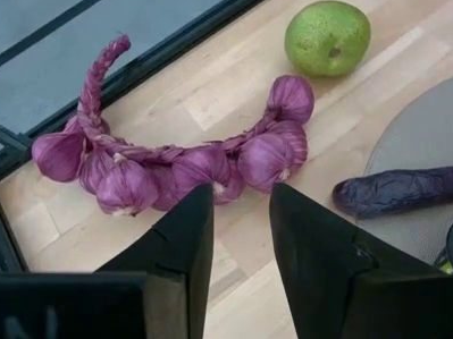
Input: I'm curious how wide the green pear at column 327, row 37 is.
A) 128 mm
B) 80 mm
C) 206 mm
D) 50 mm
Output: B
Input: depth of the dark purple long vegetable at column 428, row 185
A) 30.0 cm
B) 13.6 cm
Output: A
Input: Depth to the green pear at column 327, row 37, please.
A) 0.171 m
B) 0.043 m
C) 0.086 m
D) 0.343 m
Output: D
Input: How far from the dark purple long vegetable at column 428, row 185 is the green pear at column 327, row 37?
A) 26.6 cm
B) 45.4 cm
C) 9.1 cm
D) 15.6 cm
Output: D
